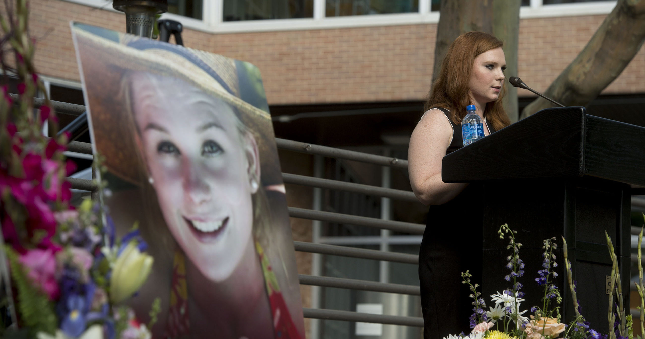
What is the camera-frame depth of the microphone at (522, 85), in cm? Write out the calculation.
Opposite edges: (511, 76), (561, 106)
True size across the line of sight ≈ 20.8 cm
Size in pixels = √((561 - 511)² + (106 - 76)²) = 58 px
Focal length ≈ 1490 px
Depth = focal length × true size / size in pixels = 1490 × 20.8 / 58 = 534.3 cm
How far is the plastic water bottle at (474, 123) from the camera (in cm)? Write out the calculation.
Opposite edges: (469, 105), (473, 142)
True size across the line of sight ≈ 13.2 cm
Size in pixels = √((473 - 469)² + (142 - 105)²) = 37 px
Depth = focal length × true size / size in pixels = 1490 × 13.2 / 37 = 531.6 cm
